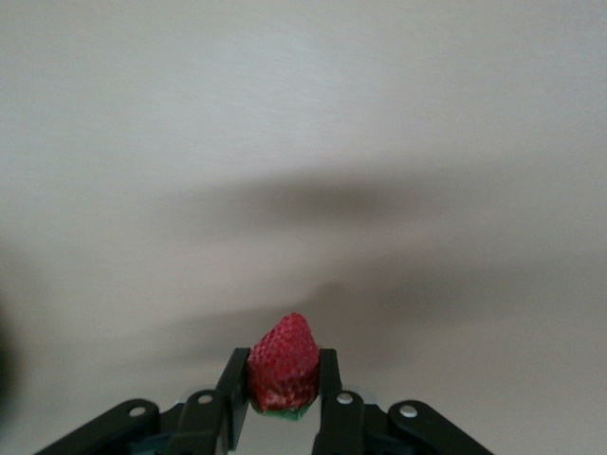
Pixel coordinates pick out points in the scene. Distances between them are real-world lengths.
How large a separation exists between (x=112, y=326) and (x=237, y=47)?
0.172 metres

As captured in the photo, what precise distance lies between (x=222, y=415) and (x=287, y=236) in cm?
10.8

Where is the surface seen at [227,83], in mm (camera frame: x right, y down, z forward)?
(-41, -76, 187)

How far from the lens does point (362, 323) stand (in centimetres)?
21.5

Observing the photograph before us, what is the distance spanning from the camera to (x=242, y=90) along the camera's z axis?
18.8 centimetres

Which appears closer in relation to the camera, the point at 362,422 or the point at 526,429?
the point at 362,422

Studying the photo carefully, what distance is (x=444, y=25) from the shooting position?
0.180 meters

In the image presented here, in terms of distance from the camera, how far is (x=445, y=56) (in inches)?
7.23

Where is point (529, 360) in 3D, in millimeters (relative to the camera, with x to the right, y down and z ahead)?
(135, 78, 220)

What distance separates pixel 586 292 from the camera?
0.690 ft

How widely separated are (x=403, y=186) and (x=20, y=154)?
0.677 ft

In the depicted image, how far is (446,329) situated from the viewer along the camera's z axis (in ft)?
0.708

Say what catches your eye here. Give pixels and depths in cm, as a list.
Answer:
- strawberry (283, 365): 14.3 cm

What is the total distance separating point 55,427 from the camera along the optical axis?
9.09 inches

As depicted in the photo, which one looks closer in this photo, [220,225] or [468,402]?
[220,225]

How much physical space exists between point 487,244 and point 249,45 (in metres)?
0.165

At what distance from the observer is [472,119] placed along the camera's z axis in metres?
0.190

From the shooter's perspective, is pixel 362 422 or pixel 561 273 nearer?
pixel 362 422
